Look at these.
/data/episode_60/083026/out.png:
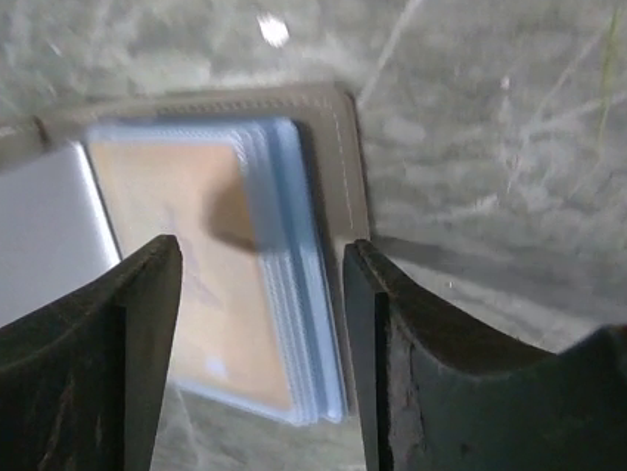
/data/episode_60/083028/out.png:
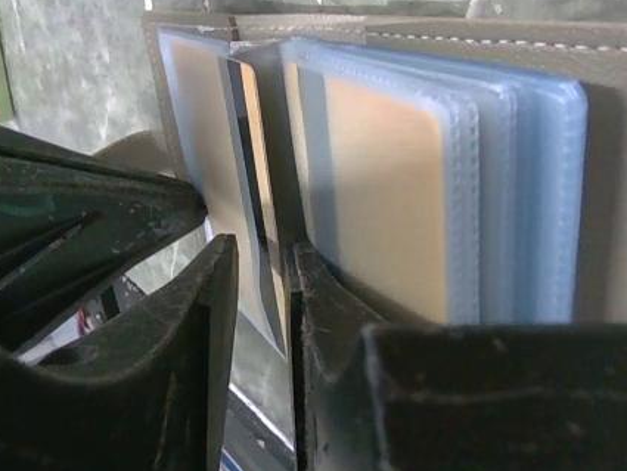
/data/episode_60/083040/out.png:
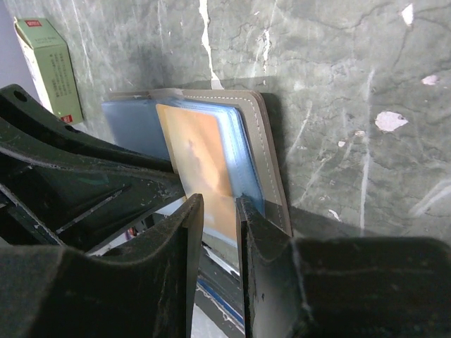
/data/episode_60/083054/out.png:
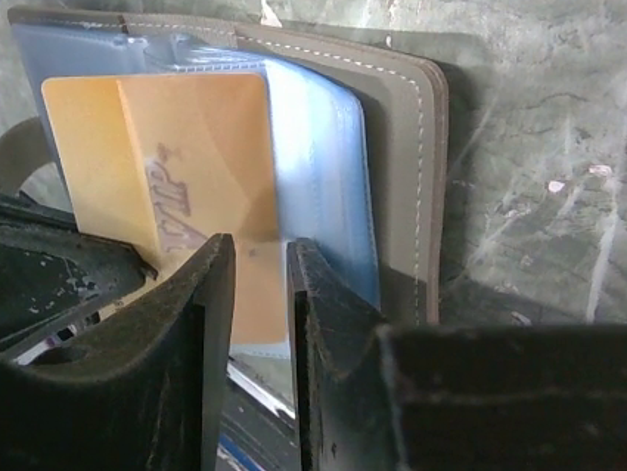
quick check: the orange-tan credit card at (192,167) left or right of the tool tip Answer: left
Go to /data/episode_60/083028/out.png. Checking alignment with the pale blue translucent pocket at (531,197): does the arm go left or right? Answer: right
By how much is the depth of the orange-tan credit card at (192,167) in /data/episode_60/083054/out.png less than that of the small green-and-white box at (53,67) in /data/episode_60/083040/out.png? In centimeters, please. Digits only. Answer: 14.9
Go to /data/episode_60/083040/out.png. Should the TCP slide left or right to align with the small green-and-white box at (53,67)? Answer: left
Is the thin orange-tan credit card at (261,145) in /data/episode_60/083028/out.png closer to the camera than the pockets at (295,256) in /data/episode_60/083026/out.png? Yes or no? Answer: Yes
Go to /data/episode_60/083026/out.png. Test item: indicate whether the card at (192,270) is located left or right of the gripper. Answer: left
